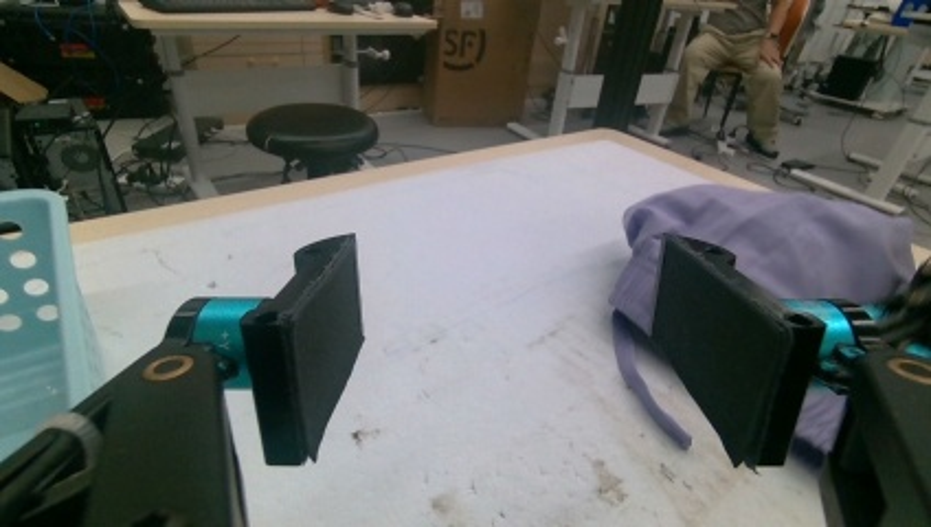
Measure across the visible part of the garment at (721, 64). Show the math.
Real size ≈ 49.5 cm
Edge pixels: (684, 56), (780, 77)
Size in pixels = √((780 − 684)² + (77 − 56)²) = 98 px
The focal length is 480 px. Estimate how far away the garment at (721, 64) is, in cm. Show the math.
Distance = focal length × real size ÷ size in pixels = 480 × 49.5 ÷ 98 = 242.4 cm
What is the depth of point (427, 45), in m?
2.55
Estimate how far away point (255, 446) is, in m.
0.21
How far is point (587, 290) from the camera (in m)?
0.34
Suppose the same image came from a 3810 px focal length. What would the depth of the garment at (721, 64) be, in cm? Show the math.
Distance = focal length × real size ÷ size in pixels = 3810 × 49.5 ÷ 98 = 1924.4 cm
